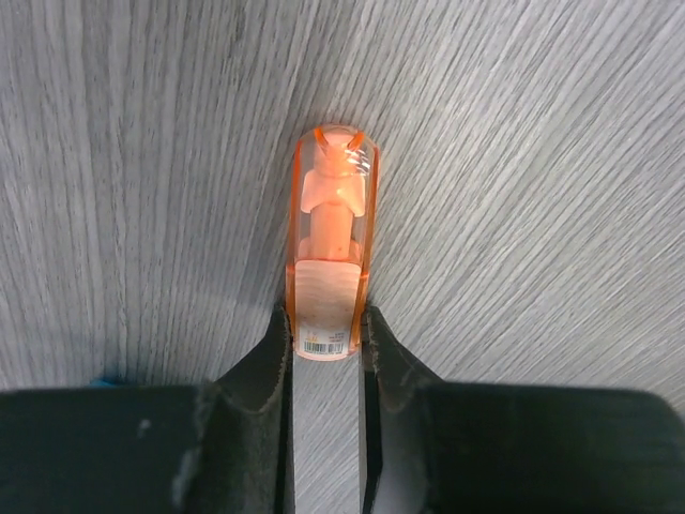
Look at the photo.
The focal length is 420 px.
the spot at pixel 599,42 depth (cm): 9
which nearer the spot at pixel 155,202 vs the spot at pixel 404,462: spot at pixel 404,462
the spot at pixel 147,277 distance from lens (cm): 14
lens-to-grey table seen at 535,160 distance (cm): 11
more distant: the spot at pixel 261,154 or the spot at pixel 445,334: spot at pixel 445,334
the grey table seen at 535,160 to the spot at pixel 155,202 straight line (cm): 11
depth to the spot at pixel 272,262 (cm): 14
